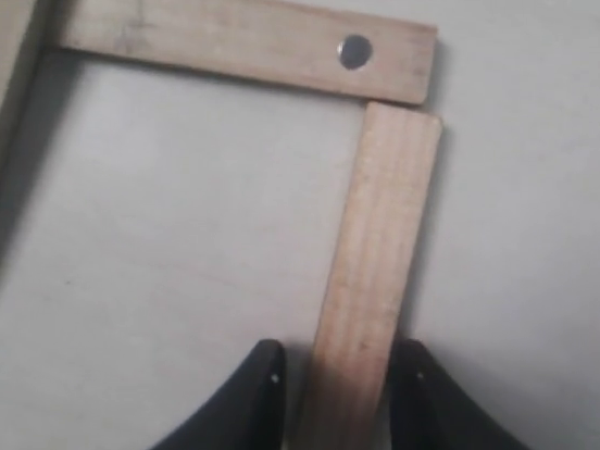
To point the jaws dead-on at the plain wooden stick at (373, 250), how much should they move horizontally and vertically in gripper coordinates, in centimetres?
0.7 centimetres right / 2.9 centimetres up
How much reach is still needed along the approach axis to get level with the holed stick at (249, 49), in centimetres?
about 2.1 centimetres
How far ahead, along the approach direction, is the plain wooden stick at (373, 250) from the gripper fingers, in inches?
about 0.2 inches
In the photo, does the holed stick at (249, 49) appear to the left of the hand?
yes
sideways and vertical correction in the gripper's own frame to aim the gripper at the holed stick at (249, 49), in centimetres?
2.0 centimetres left / 7.0 centimetres up
